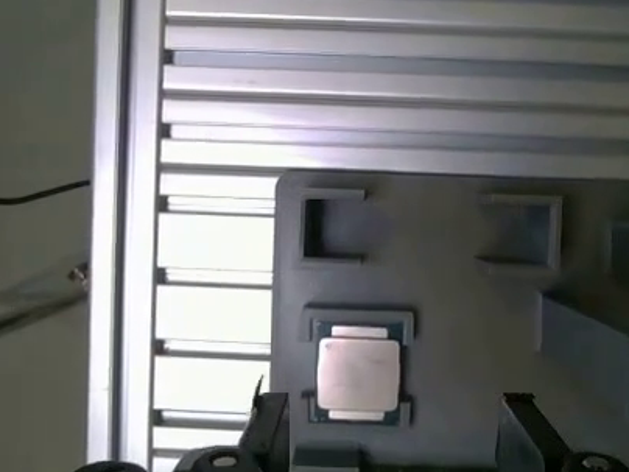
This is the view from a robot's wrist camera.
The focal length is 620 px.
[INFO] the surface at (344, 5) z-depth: 328 millimeters.
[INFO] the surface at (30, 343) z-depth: 1237 millimeters.
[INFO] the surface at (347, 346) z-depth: 316 millimeters.
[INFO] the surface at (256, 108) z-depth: 334 millimeters.
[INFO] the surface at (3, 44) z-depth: 1206 millimeters.
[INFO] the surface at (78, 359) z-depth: 1231 millimeters.
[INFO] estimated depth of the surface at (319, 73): 331 millimeters.
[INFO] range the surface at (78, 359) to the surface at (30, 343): 101 millimeters.
